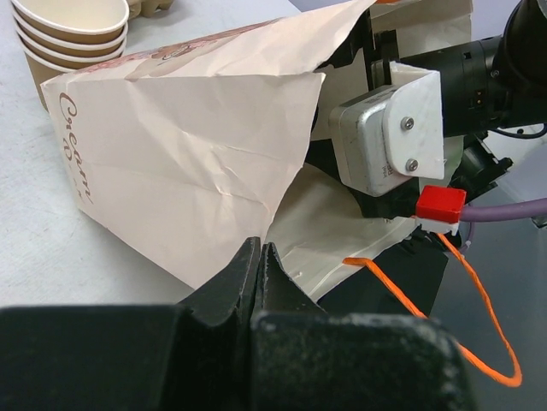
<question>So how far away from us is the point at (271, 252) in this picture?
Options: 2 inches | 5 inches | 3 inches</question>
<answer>5 inches</answer>
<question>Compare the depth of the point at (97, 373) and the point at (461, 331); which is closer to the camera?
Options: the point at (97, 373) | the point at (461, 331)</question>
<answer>the point at (97, 373)</answer>
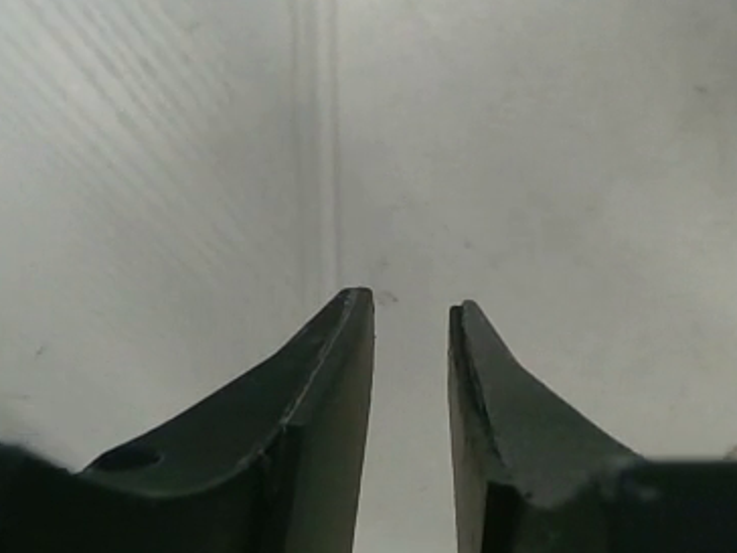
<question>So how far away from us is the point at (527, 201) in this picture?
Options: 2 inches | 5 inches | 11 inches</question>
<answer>11 inches</answer>
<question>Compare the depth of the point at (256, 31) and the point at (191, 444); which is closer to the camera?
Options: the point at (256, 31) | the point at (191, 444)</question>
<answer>the point at (191, 444)</answer>
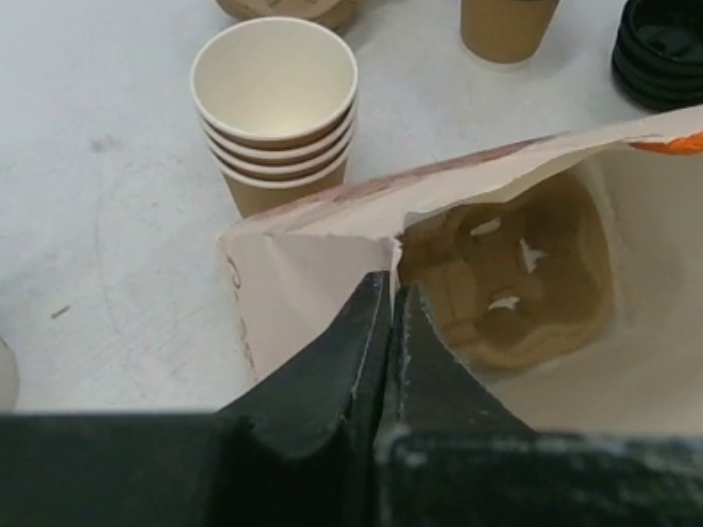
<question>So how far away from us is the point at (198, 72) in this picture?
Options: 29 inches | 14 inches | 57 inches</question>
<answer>14 inches</answer>
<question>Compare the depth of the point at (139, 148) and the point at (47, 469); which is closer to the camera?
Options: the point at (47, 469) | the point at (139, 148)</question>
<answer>the point at (47, 469)</answer>
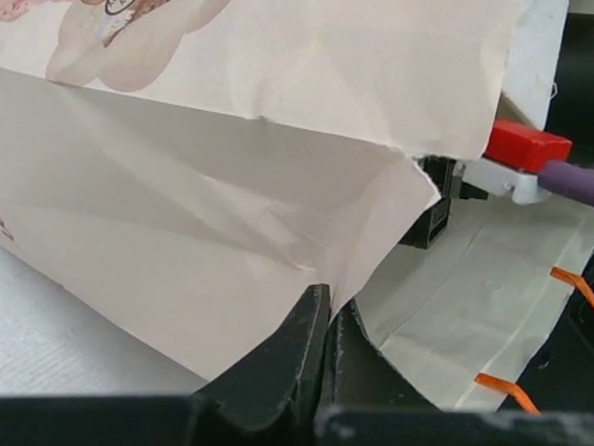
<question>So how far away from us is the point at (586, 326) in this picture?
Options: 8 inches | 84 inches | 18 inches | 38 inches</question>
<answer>18 inches</answer>
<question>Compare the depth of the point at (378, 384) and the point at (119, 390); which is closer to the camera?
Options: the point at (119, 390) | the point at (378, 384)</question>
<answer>the point at (378, 384)</answer>
